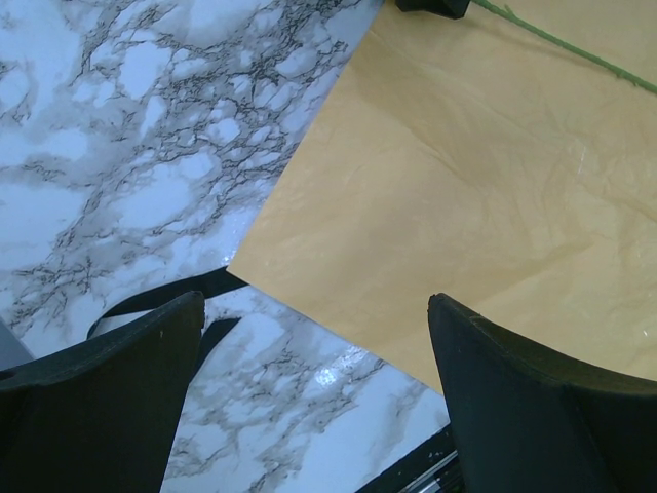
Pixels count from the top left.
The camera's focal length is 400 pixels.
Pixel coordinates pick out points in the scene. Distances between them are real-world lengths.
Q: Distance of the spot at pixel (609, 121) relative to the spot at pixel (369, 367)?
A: 32.6 cm
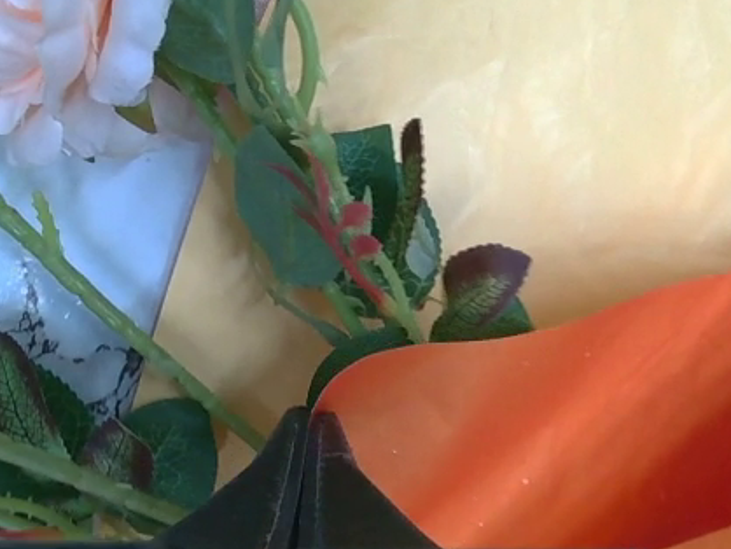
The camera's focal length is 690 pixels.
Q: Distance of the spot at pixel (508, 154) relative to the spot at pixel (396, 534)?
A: 14.3 cm
